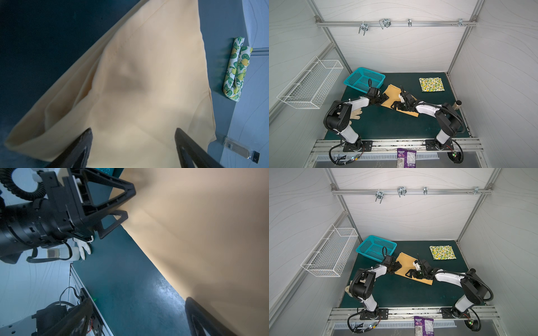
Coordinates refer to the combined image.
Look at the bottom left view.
How far off is the cream bottle near <63, 253> from the hand's fingertips?
Measured from the fingertips, the cream bottle near <63, 253> is 17.4 inches away.
